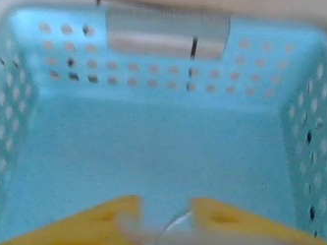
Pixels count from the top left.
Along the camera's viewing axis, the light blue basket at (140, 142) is 28.1 cm out.
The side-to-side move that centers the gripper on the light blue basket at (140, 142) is 1.5 cm to the left.
